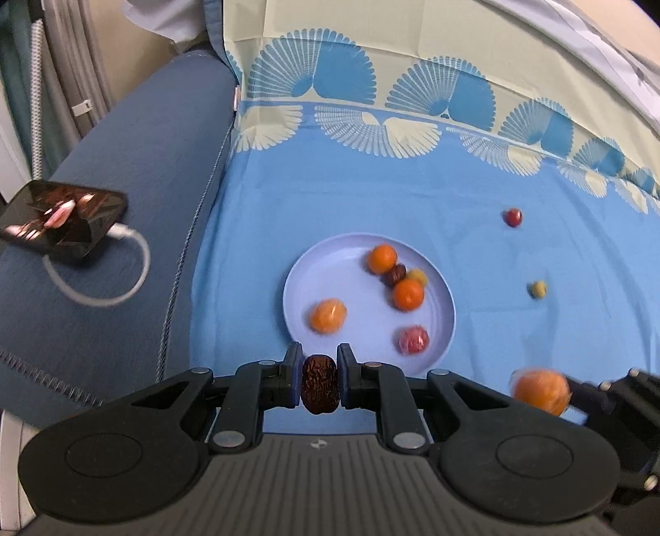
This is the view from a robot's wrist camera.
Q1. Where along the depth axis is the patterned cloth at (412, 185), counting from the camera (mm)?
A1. 491 millimeters

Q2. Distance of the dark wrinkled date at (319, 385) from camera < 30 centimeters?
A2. yes

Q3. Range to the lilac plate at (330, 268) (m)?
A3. 0.373 meters

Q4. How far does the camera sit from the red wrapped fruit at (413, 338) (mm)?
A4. 308 millimeters

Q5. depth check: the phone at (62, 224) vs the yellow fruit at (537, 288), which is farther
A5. the yellow fruit

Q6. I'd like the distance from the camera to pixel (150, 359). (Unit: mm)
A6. 234 millimeters

